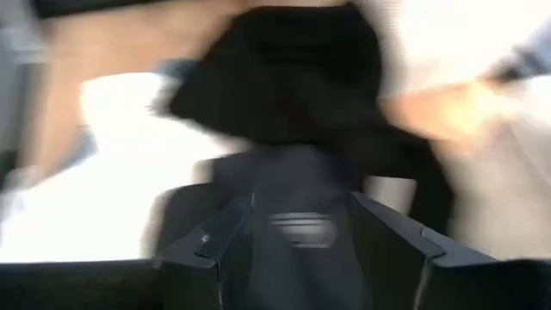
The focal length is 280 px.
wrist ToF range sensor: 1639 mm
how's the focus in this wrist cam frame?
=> The scene is very blurry, while the gripper at the bottom edge is sharper.
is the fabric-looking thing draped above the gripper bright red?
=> no, it's black
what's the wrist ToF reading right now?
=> 1639 mm
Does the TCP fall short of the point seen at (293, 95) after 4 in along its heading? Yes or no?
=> Yes.
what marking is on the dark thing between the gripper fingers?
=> a pale, blurry striped patch
